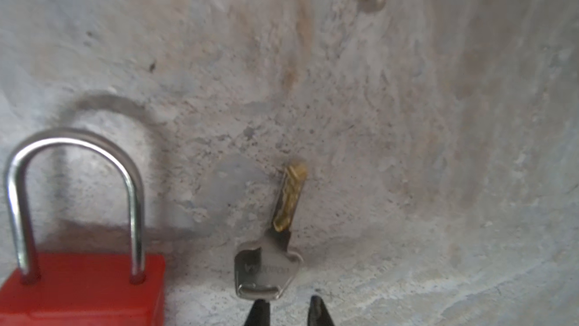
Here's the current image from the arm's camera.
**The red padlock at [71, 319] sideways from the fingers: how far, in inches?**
left: 2.1 in

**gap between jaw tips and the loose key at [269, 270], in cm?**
around 1.5 cm

